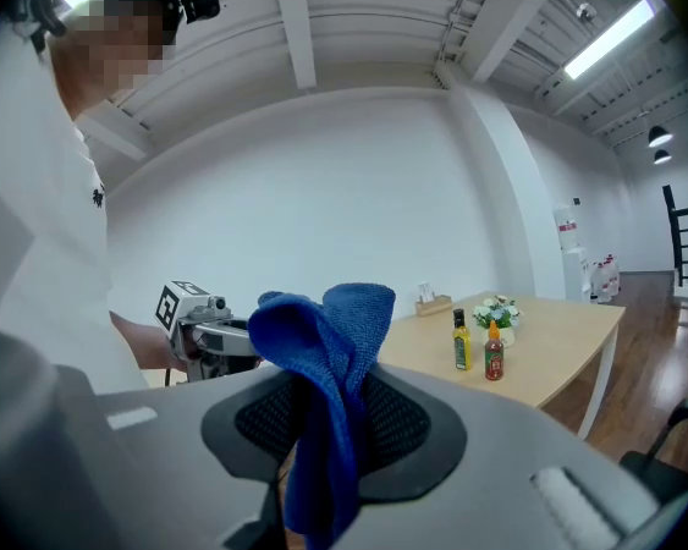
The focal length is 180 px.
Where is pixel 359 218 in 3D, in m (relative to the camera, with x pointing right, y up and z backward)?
(0.112, 0.394, -1.243)

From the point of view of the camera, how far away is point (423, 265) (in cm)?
126.0

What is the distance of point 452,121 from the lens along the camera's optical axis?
1.271m

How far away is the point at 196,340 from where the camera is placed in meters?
0.184

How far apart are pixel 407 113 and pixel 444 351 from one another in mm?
1821

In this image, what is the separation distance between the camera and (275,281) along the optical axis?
121.8 cm

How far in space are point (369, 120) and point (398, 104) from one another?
37.1 cm

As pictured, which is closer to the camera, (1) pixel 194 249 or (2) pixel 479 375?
(2) pixel 479 375

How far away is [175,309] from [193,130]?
193.8 cm

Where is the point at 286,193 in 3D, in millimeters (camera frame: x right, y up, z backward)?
(-409, 585, -1221)

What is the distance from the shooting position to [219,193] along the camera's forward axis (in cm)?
119.8

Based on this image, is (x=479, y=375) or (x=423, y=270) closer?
(x=479, y=375)

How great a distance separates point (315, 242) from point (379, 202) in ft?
1.751

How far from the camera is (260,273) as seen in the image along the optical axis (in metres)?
1.214

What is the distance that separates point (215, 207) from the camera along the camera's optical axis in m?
1.197

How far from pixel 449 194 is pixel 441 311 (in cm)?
88.6

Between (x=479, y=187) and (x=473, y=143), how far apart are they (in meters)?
0.413

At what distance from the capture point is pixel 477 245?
1.276 m

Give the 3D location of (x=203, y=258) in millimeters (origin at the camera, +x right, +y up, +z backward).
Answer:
(-1073, 124, -1196)

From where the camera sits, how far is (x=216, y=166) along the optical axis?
119.4cm

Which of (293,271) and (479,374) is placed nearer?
(479,374)
